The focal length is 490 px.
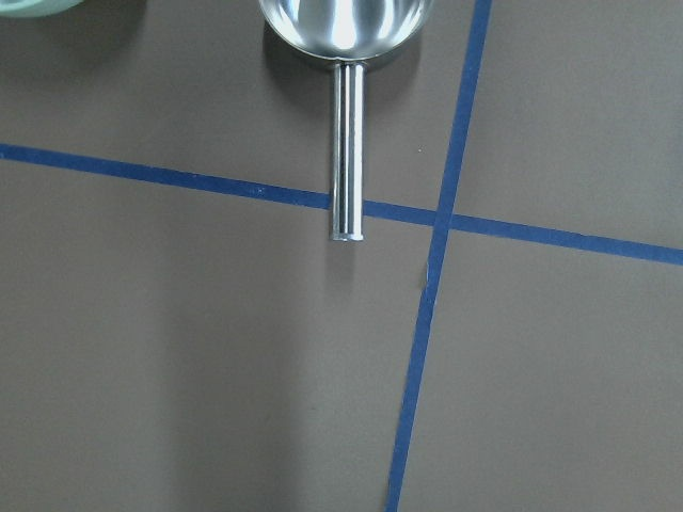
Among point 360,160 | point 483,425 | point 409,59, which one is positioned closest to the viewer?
point 360,160

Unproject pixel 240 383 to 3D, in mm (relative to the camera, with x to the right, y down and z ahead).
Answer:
(-68, 86, 329)

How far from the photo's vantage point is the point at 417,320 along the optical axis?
12.64 inches

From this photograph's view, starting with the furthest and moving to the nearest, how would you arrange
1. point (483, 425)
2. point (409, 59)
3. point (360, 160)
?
point (483, 425) → point (409, 59) → point (360, 160)

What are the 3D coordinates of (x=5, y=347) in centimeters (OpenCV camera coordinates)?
(-22.6, 6.2, 33.0)

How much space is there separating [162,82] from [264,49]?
0.067 meters

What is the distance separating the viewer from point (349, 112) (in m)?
0.262

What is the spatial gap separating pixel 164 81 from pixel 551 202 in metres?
0.254

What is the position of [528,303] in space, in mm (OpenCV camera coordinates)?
(120, 32, 318)

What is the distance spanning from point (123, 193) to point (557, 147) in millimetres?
276

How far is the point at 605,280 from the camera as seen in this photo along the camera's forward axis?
1.034 ft

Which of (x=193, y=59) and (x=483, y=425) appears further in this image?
(x=483, y=425)

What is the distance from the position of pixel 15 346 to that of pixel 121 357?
7.2 cm

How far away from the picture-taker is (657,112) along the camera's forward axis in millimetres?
303

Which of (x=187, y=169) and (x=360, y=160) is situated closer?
(x=360, y=160)

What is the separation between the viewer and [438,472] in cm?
33.2

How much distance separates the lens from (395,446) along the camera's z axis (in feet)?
1.086

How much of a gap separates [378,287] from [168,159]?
157 mm

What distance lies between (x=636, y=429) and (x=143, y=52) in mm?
400

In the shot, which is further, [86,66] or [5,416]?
[5,416]

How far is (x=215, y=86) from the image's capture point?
1.010ft

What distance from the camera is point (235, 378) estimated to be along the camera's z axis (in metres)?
0.328

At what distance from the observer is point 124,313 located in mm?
325
